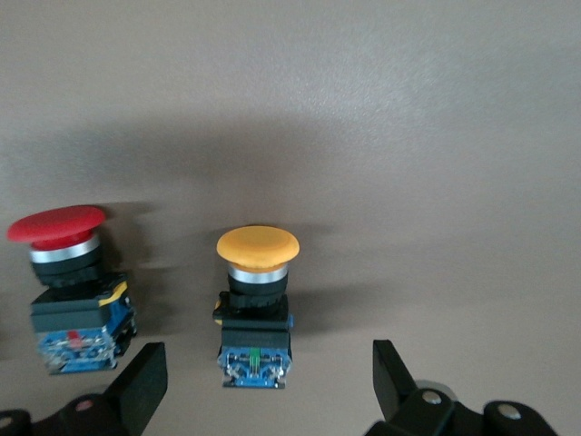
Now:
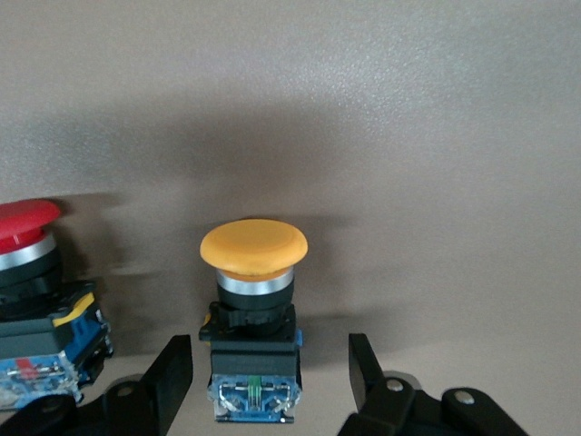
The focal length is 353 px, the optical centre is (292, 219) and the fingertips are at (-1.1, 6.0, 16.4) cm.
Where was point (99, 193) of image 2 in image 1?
[134, 201]
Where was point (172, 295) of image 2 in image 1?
[189, 286]
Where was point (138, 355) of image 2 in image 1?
[156, 335]
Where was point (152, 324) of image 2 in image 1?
[170, 310]
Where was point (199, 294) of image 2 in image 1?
[211, 285]
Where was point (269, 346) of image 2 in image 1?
[267, 325]
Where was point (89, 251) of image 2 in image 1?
[123, 248]
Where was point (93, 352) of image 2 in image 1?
[123, 331]
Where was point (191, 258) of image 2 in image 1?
[205, 255]
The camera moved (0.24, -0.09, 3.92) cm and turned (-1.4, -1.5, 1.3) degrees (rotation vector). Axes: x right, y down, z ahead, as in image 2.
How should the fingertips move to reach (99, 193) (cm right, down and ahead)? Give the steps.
Match in image 1: (134, 201)
Lens distortion: small
Corrected for the turn = (134, 201) rotated by (1.4, 1.5, -1.3) degrees = (144, 196)
Parallax in x = 144 - 99 = 45 px
Pixels from centre = 144 - 292 = -148 px
Depth = (focal length * move right - pixels from centre * move ahead) / parallax = (353 * 0.24 - (-148) * 3.92) / 45 = (84.72 - (-580.16)) / 45 = 664.88 / 45 = 14.8 cm
Right of the camera = (x - centre x) * depth / focal length = (99 - 292) * 14.8 / 353 = -8.1 cm
Down from the camera = (y - centre y) * depth / focal length = (193 - 219) * 14.8 / 353 = -1.1 cm
From the fingertips = (right, down, depth) - fingertips = (-8.1, -1.1, 14.8) - (-1.1, 6.0, 16.4) = (-7.0, -7.1, -1.6) cm
Is that point where the fingertips would close? no
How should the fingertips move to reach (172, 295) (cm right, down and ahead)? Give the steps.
Match in image 1: (189, 286)
Lens distortion: small
Corrected for the turn = (189, 286) rotated by (1.4, 1.5, -1.3) degrees = (201, 279)
Parallax in x = 201 - 172 = 29 px
Pixels from centre = 201 - 292 = -91 px
Depth = (focal length * move right - pixels from centre * move ahead) / parallax = (353 * 0.24 - (-91) * 3.92) / 29 = (84.72 - (-356.72)) / 29 = 441.44 / 29 = 15.2 cm
Right of the camera = (x - centre x) * depth / focal length = (172 - 292) * 15.2 / 353 = -5.2 cm
Down from the camera = (y - centre y) * depth / focal length = (295 - 219) * 15.2 / 353 = 3.3 cm
From the fingertips = (right, down, depth) - fingertips = (-5.2, 3.3, 15.2) - (-1.1, 6.0, 16.4) = (-4.1, -2.7, -1.2) cm
Is that point where the fingertips would close? no
